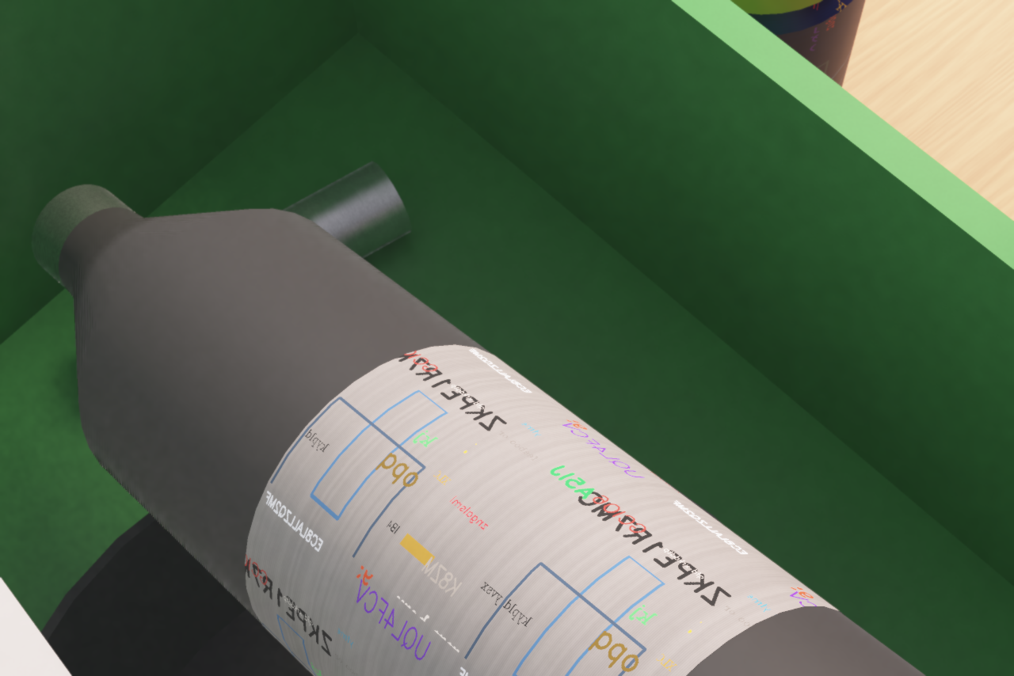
Q: Work out how far the bottle near x=397, y=470 is from the camera's viewpoint. Measure in millimetres.
A: roughly 435 millimetres
Q: Work out how far the spot at pixel x=424, y=252 is from the camera's viewpoint. Measure in millimetres.
A: roughly 665 millimetres
Q: Work out how far the spot at pixel x=20, y=20 is from the camera's viewpoint. Measure in millimetres.
A: roughly 542 millimetres
Q: Work out how far the spot at pixel x=110, y=122 is from the camera's viewpoint. Measure in millimetres.
A: roughly 613 millimetres
